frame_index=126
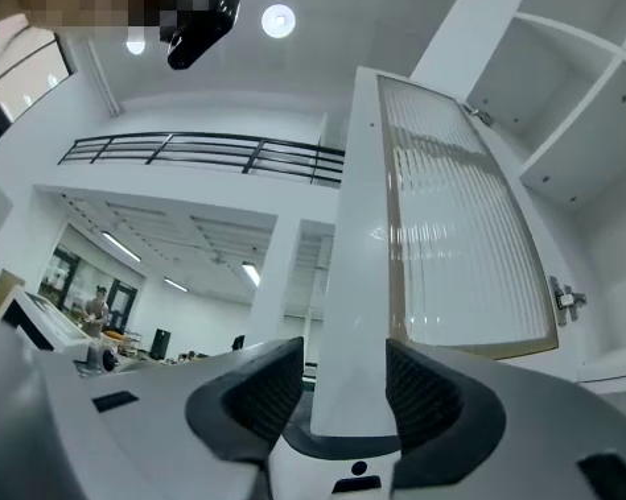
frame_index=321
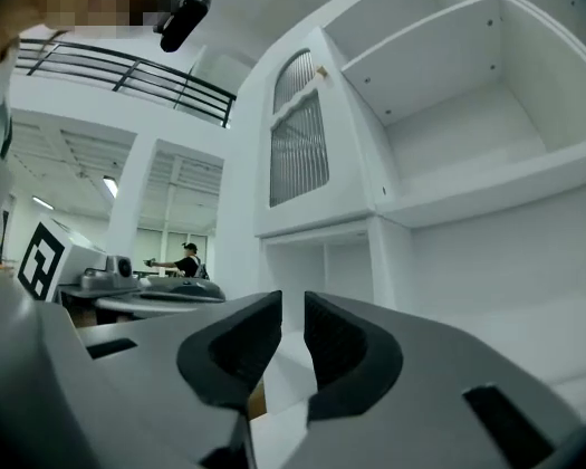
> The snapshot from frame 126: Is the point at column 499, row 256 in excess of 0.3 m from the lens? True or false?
False
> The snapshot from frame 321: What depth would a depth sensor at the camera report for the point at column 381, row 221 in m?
0.2
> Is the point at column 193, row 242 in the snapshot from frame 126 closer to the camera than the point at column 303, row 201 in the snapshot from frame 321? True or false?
False
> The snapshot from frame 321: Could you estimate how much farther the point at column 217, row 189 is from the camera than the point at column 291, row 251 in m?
2.3
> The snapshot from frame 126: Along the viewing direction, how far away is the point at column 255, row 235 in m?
2.7
